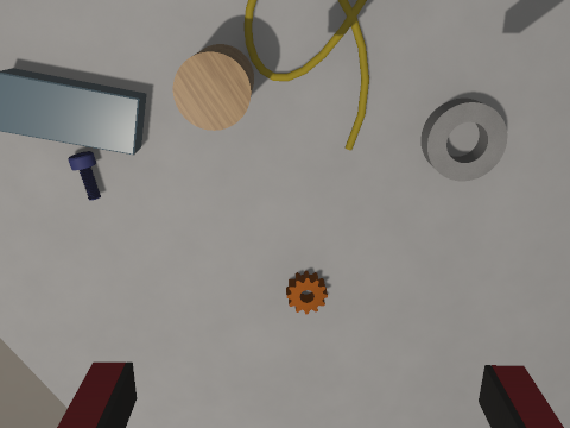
Query: From pixel (271, 201), how far is the cylinder near (214, 87)?
A. 0.08 metres B. 0.21 metres C. 0.13 metres
Result: C.
Query: From the bolt near (86, 171), how far is the block near (70, 111)?
A. 0.02 metres B. 0.03 metres C. 0.05 metres D. 0.08 metres
Result: C.
Query: From pixel (165, 331), how far is the gear near (306, 299)?
A. 0.20 metres B. 0.29 metres C. 0.09 metres D. 0.13 metres
Result: D.
Query: From pixel (483, 99), how far is pixel (188, 284)?
A. 0.15 metres B. 0.29 metres
Result: B.
Query: From pixel (235, 348), how far is pixel (175, 148)?
A. 0.19 metres B. 0.80 metres C. 0.40 metres
Result: A.
